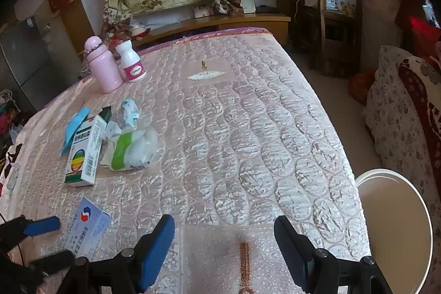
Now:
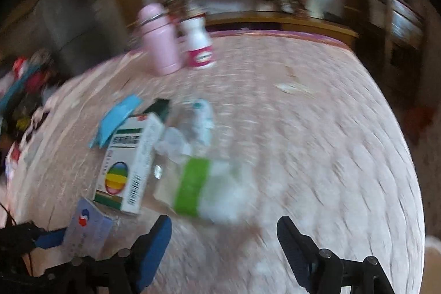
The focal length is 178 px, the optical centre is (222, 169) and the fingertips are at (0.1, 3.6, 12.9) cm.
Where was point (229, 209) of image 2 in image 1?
[141, 154]
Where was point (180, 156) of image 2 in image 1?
[114, 135]
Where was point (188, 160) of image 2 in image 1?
[119, 137]
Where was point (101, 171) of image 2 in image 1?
[68, 161]
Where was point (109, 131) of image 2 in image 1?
[71, 134]
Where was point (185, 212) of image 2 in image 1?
[119, 167]
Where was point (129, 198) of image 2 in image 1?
[86, 171]
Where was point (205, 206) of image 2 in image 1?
[127, 158]
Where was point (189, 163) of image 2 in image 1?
[119, 138]
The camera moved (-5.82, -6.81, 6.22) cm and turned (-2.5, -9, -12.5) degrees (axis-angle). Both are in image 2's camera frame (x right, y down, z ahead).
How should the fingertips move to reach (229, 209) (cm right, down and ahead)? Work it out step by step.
In image 1: (141, 154)
Lens distortion: small
Corrected for the turn = (141, 154) rotated by (2.5, 9, 12.5) degrees = (178, 134)
Parallax in y = 134 - 209 = -75 px
Pixels from centre = 134 - 169 = -35 px
Depth = (focal length * move down - pixels from centre * move ahead) / parallax = (178 * (-6.81) - (-35) * 6.22) / (-75) = (-1212.18 - (-217.7)) / (-75) = -994.48 / (-75) = 13.3 cm
Right of the camera = (x - centre x) * depth / focal length = (229 - 222) * 13.3 / 178 = 0.5 cm
Down from the camera = (y - centre y) * depth / focal length = (209 - 169) * 13.3 / 178 = 3.0 cm
Offset = (right, down, depth) - fingertips = (0.5, 3.0, 13.3) - (0.1, 3.6, 12.9) = (0.4, -0.6, 0.4) cm
Between the fingers? yes
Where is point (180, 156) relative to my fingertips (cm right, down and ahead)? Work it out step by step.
In image 1: (114, 135)
Lens distortion: too large to triangulate
Estimated depth ≈ 15.8 cm
Right of the camera = (x - centre x) * depth / focal length = (180 - 222) * 15.8 / 178 = -3.7 cm
Down from the camera = (y - centre y) * depth / focal length = (156 - 169) * 15.8 / 178 = -1.2 cm
Offset = (right, down, depth) - fingertips = (-3.7, -1.2, 15.8) - (0.1, 3.6, 12.9) = (-3.8, -4.8, 2.9) cm
Between the fingers? no
